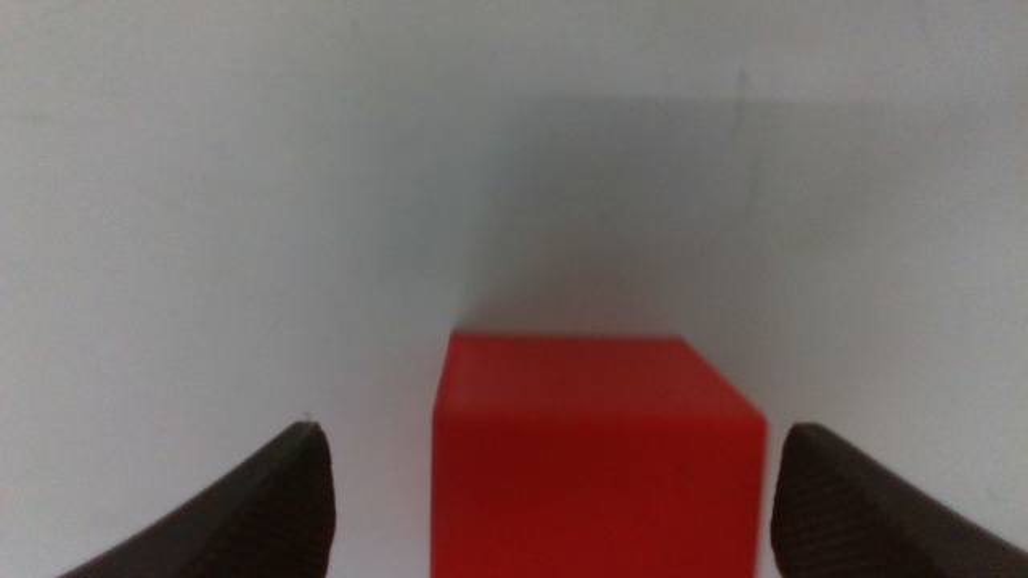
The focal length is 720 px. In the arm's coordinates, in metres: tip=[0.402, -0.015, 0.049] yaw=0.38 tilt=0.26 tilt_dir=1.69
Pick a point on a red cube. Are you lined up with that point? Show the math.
Red cube: at (595, 450)
Where the gripper would land: (548, 488)
Error right in the image ≈ 0.005 m
Error up in the image ≈ 0.010 m
Image right, in the arm's axes = (cos(yaw), sin(yaw)) = (cos(0.38), sin(0.38)) = (0.929, 0.371)
Image up, in the arm's axes = (-sin(yaw), cos(yaw)) = (-0.371, 0.929)
Move = error right · image right + error up · image up = 0.005 · (0.929, 0.371) + 0.010 · (-0.371, 0.929) = (0.001, 0.011) m
New position = tip + move = (0.402, -0.015) + (0.001, 0.011) = (0.403, -0.004) m
Length of the move = √(0.001² + 0.011²) = 0.011 m
Lined up (within 0.02 m)? 0.011 < 0.02, so yes
